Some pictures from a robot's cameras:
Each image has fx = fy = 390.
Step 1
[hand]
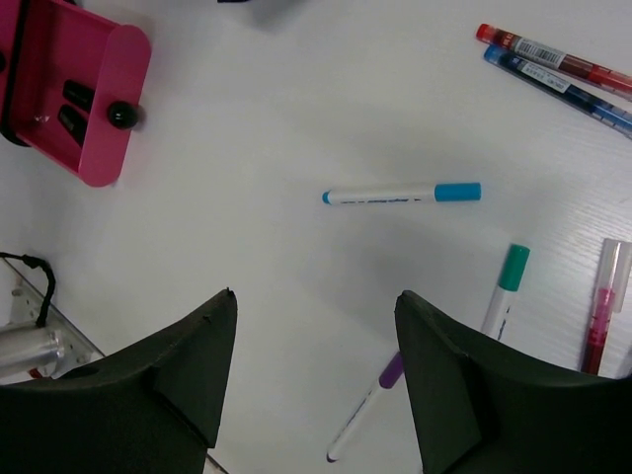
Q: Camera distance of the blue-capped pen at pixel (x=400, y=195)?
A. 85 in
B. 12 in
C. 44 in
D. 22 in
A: B
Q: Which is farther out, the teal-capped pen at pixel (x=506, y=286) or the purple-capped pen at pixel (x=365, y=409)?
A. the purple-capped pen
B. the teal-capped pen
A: A
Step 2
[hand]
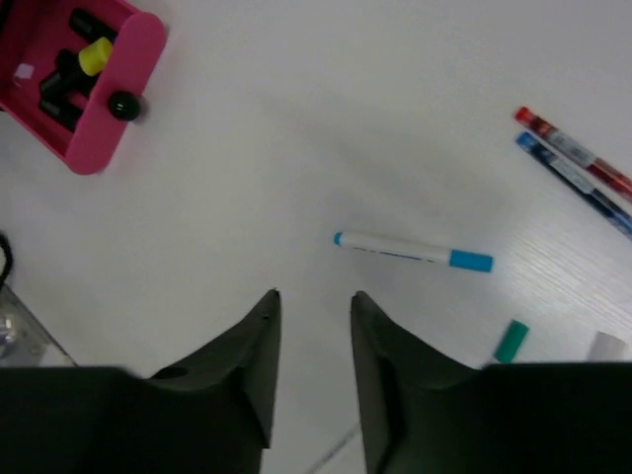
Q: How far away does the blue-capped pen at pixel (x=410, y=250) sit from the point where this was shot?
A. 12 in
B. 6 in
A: A
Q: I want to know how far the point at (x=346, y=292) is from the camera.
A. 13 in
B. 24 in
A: A
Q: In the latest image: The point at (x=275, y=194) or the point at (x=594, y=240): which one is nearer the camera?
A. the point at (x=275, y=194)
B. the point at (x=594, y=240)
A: B
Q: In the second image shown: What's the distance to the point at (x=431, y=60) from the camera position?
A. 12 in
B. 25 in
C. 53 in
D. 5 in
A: A
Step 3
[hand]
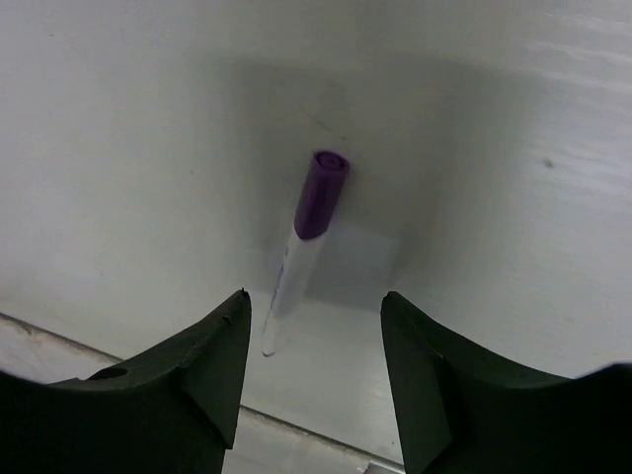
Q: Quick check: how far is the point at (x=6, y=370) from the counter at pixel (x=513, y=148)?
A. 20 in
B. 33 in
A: A
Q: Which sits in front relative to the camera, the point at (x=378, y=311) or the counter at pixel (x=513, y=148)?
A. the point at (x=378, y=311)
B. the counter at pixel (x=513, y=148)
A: B
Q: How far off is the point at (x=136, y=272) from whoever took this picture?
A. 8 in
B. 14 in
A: A
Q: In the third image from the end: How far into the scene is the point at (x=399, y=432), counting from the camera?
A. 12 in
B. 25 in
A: A
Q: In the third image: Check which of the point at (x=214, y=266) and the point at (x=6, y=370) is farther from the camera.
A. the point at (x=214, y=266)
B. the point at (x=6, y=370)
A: B
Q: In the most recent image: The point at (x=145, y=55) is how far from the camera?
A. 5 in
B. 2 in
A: A
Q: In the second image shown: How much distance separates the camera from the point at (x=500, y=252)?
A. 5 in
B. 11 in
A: B
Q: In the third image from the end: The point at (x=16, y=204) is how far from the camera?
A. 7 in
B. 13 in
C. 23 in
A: C
